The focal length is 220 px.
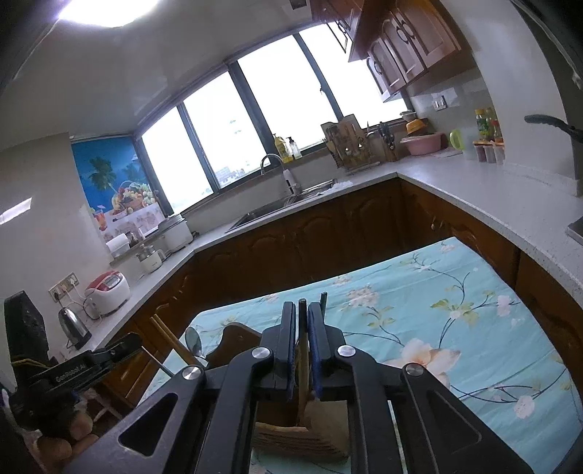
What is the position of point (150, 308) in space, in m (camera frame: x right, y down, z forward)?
(-0.798, 0.319, 1.010)

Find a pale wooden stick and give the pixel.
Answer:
(303, 359)

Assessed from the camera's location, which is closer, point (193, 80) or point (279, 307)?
point (279, 307)

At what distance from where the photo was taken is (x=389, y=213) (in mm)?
1194

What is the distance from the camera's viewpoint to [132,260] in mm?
1441

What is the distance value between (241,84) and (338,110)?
900 mm

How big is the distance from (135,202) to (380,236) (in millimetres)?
2144

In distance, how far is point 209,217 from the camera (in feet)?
6.582

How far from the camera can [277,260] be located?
4.627ft

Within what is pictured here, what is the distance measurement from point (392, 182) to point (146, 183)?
229.0 cm

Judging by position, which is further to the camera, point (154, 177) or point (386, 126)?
point (154, 177)

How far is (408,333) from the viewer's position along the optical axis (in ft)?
0.973

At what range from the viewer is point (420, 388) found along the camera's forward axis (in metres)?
0.052

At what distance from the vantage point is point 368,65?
4.076 feet

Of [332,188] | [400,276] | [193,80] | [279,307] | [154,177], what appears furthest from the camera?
[154,177]

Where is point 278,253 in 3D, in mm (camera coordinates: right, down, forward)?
(-108, 24, 1390)

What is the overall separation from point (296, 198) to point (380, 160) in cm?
67.6

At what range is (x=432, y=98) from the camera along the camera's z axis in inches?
43.20
